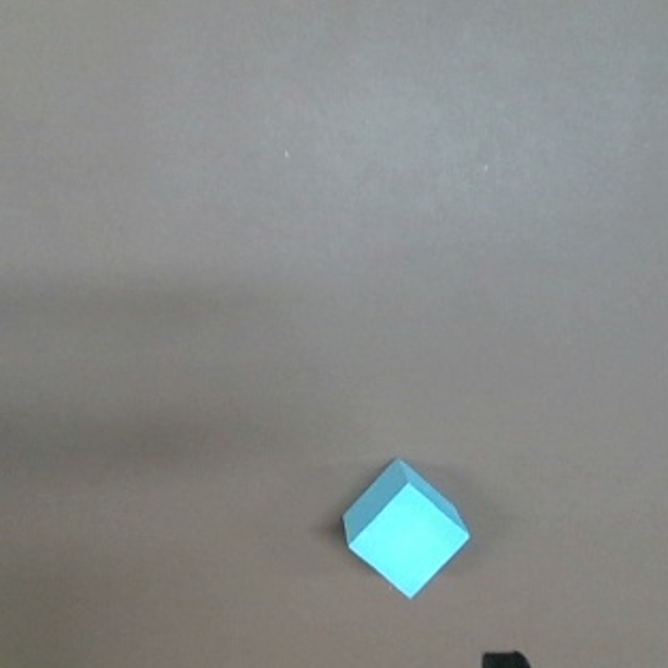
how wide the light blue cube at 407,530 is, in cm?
roughly 7.6 centimetres
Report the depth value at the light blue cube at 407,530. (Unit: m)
roughly 0.557 metres
